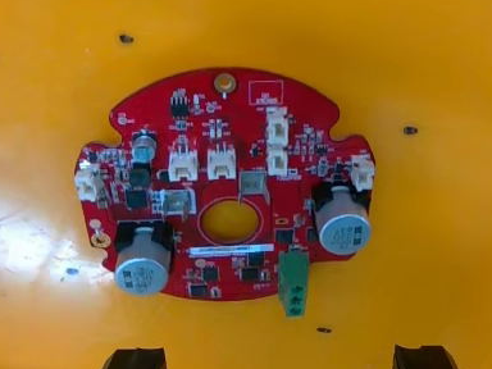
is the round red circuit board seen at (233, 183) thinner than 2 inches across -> no
